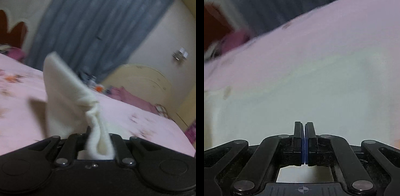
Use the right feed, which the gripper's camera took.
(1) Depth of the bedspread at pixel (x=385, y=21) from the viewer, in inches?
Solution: Estimated at 11.3 in.
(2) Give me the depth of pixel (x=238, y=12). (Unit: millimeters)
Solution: About 1492 mm from the camera.
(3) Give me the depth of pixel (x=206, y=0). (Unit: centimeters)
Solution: Pixel (x=206, y=0) sits about 145.0 cm away.
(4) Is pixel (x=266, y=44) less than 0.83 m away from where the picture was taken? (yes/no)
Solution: yes
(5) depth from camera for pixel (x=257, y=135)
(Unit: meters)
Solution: 0.262 m or so.
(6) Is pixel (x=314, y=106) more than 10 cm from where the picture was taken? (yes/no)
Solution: yes
